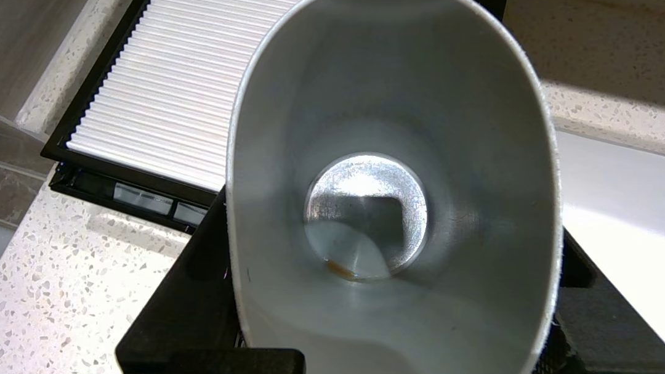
Which would the camera see as farther away: the surface at <391, 260> or the surface at <631, 38>?

the surface at <631, 38>

Looking at this photo, what's the depth of the surface at <628, 281> in cm?

36.9 centimetres

depth of the surface at <495, 304>
In cm, please.

9.9 centimetres

closer one? the surface at <321, 278> / the surface at <560, 42>

the surface at <321, 278>

Range to the surface at <566, 340> in cm?

7.6 centimetres

I'm wondering how far the surface at <631, 38> is from the surface at <566, 340>. In cm, please.

30.3 centimetres

